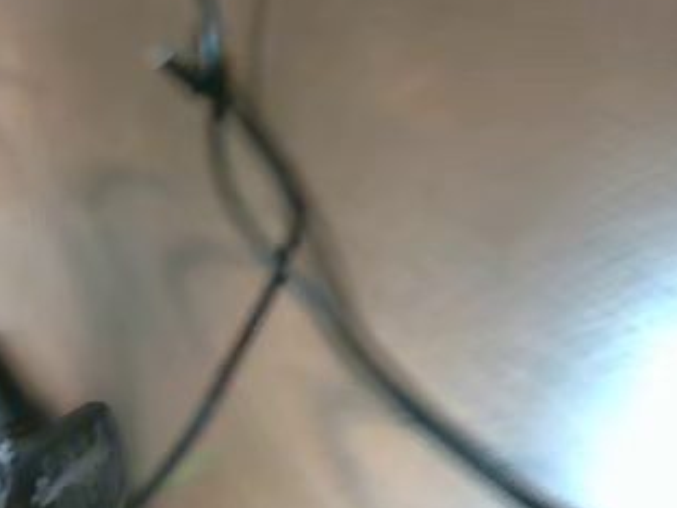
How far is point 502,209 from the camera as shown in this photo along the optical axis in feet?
0.62

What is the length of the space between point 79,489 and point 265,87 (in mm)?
198

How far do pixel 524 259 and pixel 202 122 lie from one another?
0.545ft

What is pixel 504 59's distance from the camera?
0.595ft

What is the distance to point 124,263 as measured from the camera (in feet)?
1.22

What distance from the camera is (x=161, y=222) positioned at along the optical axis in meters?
0.34

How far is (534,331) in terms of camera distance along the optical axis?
18.4 centimetres

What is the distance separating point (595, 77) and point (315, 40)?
10.8 centimetres

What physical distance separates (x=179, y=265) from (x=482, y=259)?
17.4 centimetres

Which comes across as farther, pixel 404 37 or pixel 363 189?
pixel 363 189

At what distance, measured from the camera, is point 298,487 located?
277 mm

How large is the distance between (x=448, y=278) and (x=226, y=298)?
0.405 feet

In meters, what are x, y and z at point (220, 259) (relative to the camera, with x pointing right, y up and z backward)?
(-0.047, -0.002, -0.301)

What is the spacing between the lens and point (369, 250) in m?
0.23

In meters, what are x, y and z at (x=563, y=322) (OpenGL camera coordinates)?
(0.058, -0.018, -0.177)

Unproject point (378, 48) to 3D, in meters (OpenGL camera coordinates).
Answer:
(0.013, 0.064, -0.217)

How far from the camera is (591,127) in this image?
0.539 feet

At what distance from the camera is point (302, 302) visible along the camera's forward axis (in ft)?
0.86

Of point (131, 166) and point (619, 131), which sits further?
point (131, 166)

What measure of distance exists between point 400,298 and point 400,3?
0.298 ft

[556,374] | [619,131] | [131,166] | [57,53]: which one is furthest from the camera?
[57,53]

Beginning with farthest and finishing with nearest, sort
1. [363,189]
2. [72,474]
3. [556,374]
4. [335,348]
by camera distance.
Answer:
[335,348] → [363,189] → [556,374] → [72,474]

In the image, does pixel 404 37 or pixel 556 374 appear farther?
pixel 404 37
